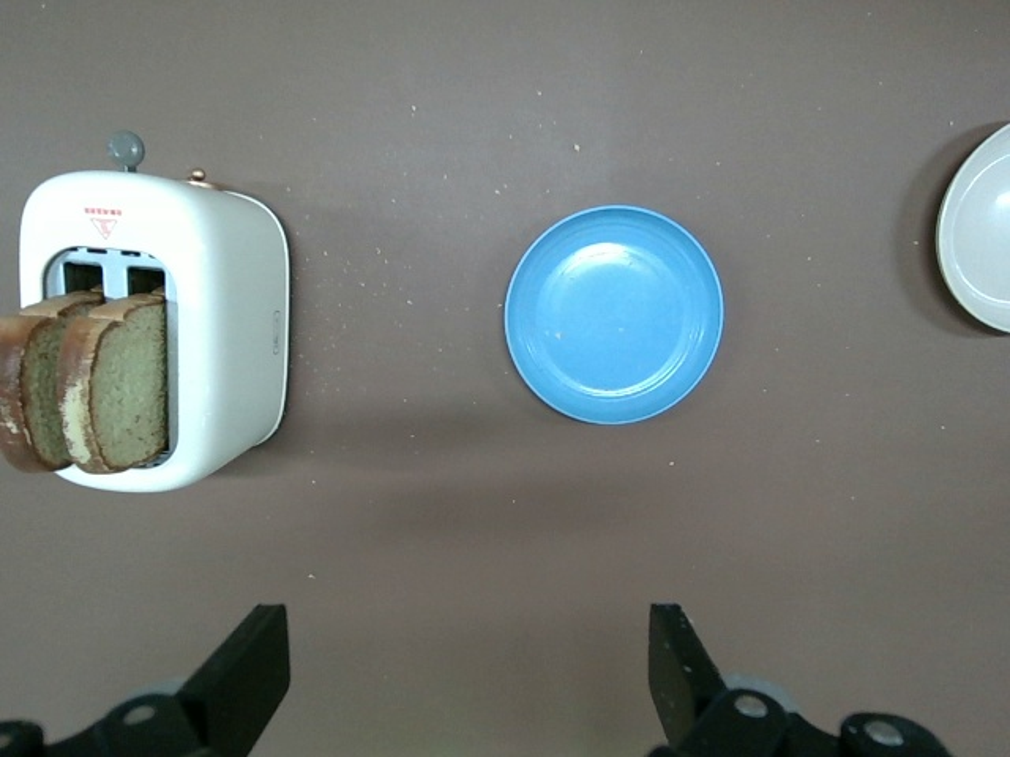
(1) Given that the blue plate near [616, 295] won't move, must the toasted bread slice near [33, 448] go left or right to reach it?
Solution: right
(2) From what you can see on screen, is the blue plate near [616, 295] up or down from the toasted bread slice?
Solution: up
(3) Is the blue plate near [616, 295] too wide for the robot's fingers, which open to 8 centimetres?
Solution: yes
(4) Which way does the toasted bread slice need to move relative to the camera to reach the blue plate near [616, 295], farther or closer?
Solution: farther
